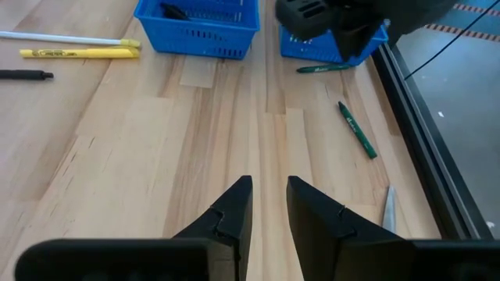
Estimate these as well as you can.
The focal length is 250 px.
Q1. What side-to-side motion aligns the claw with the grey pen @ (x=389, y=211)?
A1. Estimate: 136 millimeters right.

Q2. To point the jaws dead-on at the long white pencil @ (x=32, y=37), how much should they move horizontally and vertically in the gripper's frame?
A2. The move is 293 millimeters left and 67 millimeters up.

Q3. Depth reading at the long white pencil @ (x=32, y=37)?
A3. It's 329 millimeters away.

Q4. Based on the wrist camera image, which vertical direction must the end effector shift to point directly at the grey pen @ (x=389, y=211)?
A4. Go down.

